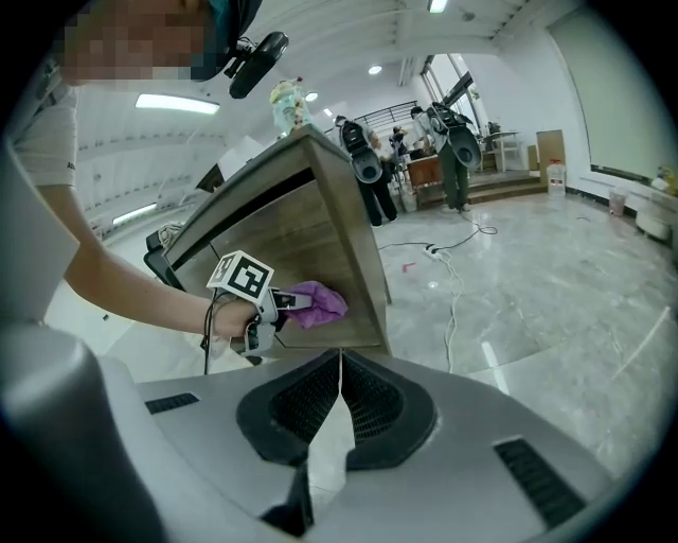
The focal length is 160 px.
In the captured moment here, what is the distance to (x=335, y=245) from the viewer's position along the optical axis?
1.032 feet

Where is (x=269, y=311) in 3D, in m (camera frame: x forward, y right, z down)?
(0.243, -0.114, 0.065)

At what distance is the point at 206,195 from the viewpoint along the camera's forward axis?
3.815 m

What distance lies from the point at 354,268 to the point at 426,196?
264.1 cm

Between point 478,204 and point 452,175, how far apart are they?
28.03 inches

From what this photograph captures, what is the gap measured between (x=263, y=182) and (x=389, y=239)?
1.625 meters

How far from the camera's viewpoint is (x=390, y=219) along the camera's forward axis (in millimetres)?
2408

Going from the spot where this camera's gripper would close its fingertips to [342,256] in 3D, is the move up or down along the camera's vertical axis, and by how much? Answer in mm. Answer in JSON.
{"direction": "up", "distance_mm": 83}

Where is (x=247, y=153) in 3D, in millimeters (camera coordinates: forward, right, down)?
(2616, -1926, -2448)

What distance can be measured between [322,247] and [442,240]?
4.436ft

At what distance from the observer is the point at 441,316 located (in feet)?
2.185

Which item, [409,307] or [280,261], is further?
[409,307]

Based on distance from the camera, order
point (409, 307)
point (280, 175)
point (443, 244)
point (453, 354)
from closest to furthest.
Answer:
point (280, 175), point (453, 354), point (409, 307), point (443, 244)

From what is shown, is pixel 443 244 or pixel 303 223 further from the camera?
pixel 443 244

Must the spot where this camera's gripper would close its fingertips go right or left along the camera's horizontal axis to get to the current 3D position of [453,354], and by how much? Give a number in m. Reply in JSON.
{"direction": "right", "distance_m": 0.442}

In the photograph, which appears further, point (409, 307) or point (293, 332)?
point (409, 307)

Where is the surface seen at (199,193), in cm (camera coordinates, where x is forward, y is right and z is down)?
(366.9, -427.0, -235.8)

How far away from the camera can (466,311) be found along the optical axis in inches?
24.59

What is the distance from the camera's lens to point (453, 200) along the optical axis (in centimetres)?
165.8

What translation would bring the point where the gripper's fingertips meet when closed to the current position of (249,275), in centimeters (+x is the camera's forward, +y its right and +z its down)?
(12.4, -13.4, -4.6)

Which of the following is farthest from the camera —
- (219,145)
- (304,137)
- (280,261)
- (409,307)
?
(219,145)

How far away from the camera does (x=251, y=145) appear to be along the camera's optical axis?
2666mm

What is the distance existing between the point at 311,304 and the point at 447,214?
215.4 centimetres

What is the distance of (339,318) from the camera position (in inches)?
16.48

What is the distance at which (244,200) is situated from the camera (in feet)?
0.978

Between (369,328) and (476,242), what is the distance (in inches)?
48.84

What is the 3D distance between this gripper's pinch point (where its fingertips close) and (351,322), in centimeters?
32.6
